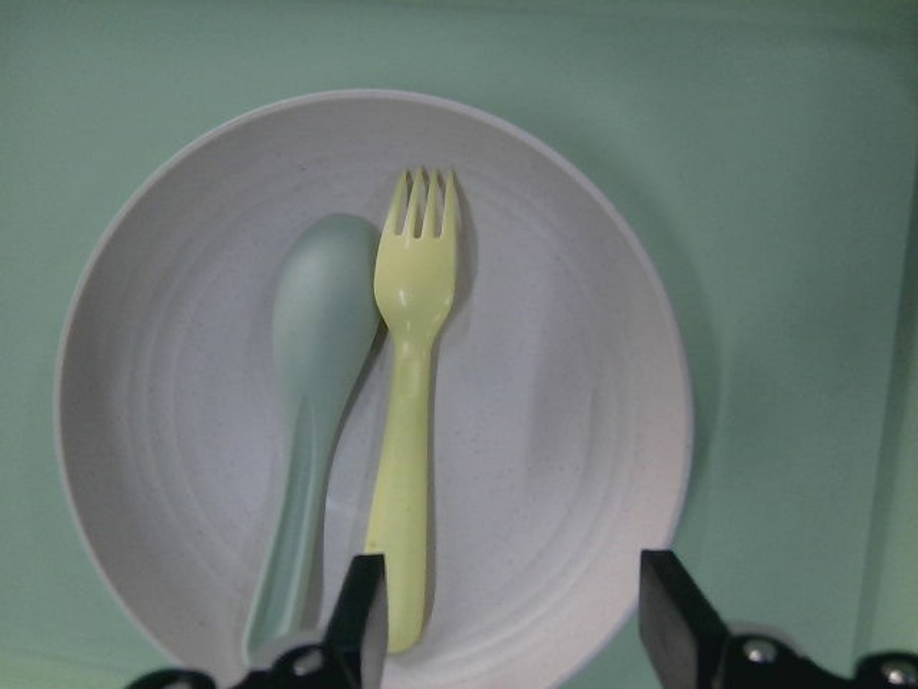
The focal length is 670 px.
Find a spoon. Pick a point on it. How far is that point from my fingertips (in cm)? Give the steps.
Where the fingertips would meet: at (511, 586), depth ≈ 16.0 cm
Spoon: at (326, 316), depth ≈ 21.1 cm
Forward = object depth − fingertip depth = 21.1 − 16.0 = 5.1 cm
Right of the fingertips ≈ -5.5 cm
Down from the fingertips ≈ -6.7 cm
Straight-line distance = √(forward² + right² + down²) = √(5.1² + (-5.5)² + (-6.7)²) = 10.1 cm
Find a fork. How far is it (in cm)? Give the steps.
Location: (416, 254)
Edge pixels: (397, 652), (420, 168)
Size in the image = √((420 − 397)² + (652 − 168)²) = 485 px
Physical size ≈ 15.7 cm
Depth = focal length × physical size ÷ size in the image = 670 × 15.7 ÷ 485 = 21.7 cm
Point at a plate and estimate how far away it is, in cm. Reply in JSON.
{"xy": [562, 408], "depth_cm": 21.6}
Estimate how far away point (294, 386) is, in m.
0.215
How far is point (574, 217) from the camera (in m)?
0.200
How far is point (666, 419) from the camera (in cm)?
19.7
